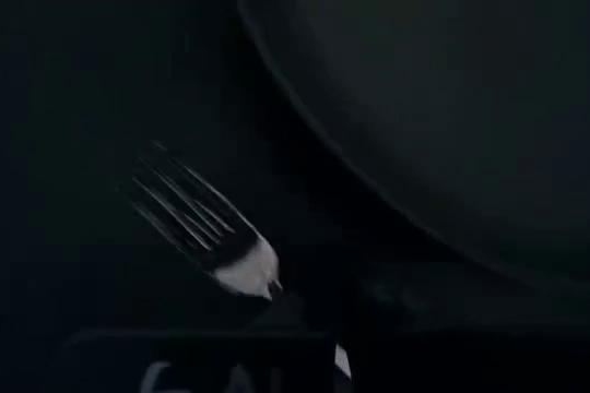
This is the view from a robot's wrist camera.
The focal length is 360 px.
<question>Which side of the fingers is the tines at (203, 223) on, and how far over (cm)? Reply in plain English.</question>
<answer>The sideways correction needed to align the end effector with the tines at (203, 223) is 4.7 cm to the left.</answer>
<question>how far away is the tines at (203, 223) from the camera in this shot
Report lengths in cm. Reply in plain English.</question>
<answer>From where the picture was taken, the tines at (203, 223) is about 12.2 cm away.</answer>
